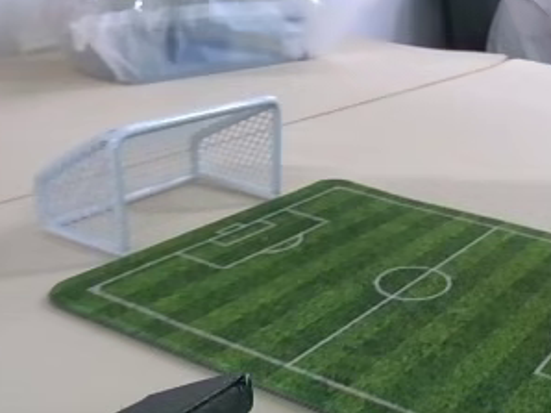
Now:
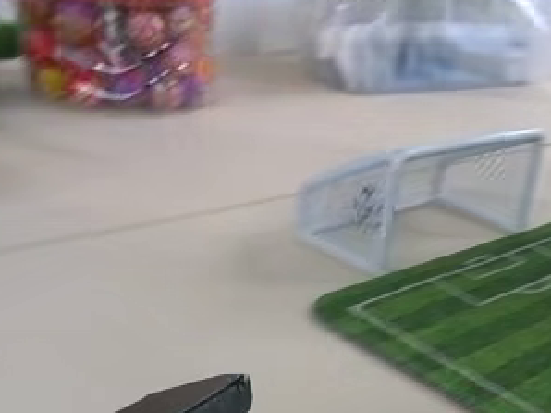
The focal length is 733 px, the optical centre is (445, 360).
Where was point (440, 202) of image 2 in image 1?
[201, 179]
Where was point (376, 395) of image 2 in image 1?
[107, 364]
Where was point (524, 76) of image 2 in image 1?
[306, 51]
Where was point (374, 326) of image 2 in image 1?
[111, 303]
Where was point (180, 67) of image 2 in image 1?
out of view
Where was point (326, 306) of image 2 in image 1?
[62, 291]
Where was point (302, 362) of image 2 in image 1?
[34, 345]
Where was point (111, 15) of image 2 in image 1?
out of view
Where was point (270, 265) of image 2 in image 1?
[11, 260]
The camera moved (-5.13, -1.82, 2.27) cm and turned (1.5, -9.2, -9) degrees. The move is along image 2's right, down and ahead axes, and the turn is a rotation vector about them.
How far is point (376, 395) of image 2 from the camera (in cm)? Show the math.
In image 1: (107, 364)
Lens distortion: small
Corrected for the turn = (107, 364) rotated by (-1.5, 9.2, 9) degrees = (242, 341)
Shift in x = 242 - 376 = -134 px
Pixels from centre = 242 - 445 = -203 px
Depth = (focal length * move right - pixels from centre * move ahead) / shift = (733 * (-5.13) - (-203) * 2.27) / (-134) = (-3760.29 - (-460.81)) / (-134) = -3299.48 / (-134) = 24.6 cm
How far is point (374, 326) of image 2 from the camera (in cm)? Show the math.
In image 1: (111, 303)
Lens distortion: small
Corrected for the turn = (111, 303) rotated by (-1.5, 9.2, 9) degrees = (255, 285)
Shift in x = 255 - 374 = -119 px
Pixels from centre = 255 - 445 = -190 px
Depth = (focal length * move right - pixels from centre * move ahead) / shift = (733 * (-5.13) - (-190) * 2.27) / (-119) = (-3760.29 - (-431.3)) / (-119) = -3328.99 / (-119) = 28.0 cm
